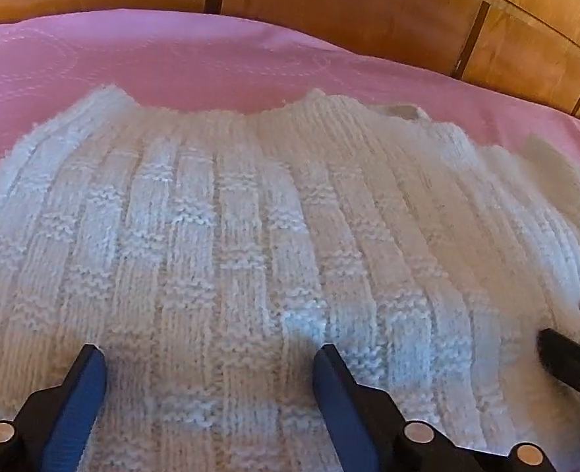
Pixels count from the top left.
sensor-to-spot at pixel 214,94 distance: 0.291 m
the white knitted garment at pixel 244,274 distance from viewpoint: 0.134 m
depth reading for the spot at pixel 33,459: 0.058 m
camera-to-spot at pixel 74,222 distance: 0.132 m
